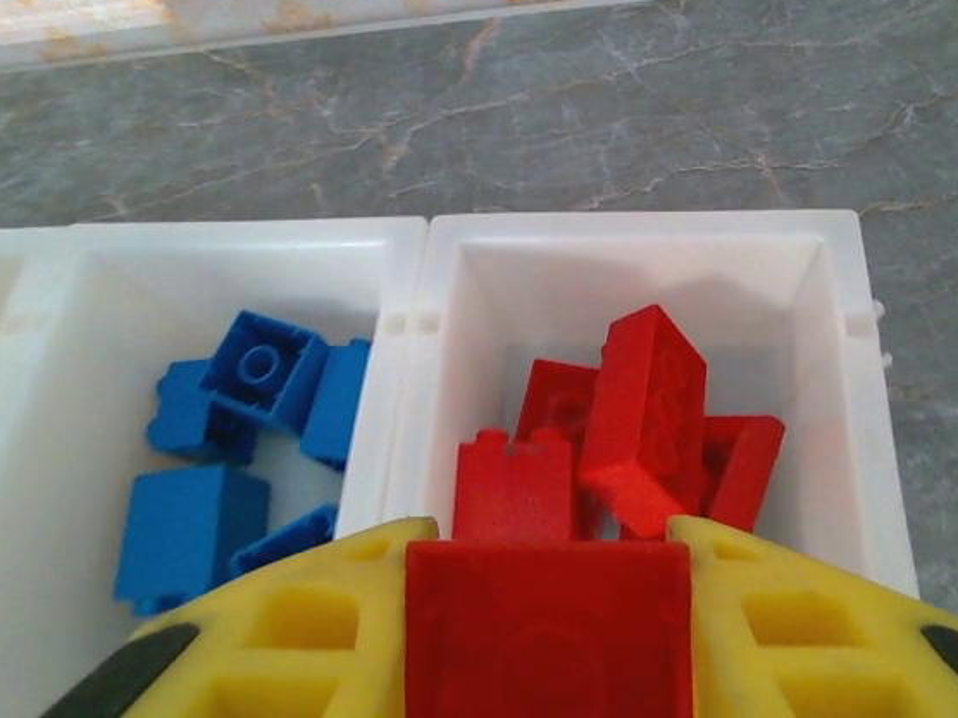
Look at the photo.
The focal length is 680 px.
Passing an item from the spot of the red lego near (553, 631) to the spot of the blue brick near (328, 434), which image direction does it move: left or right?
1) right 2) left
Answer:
2)
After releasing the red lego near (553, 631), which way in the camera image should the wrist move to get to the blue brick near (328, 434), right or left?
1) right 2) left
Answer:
2)
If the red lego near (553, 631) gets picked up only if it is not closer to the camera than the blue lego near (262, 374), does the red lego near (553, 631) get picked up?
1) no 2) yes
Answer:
1)
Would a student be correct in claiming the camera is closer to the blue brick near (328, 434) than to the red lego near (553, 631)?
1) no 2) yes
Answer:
1)
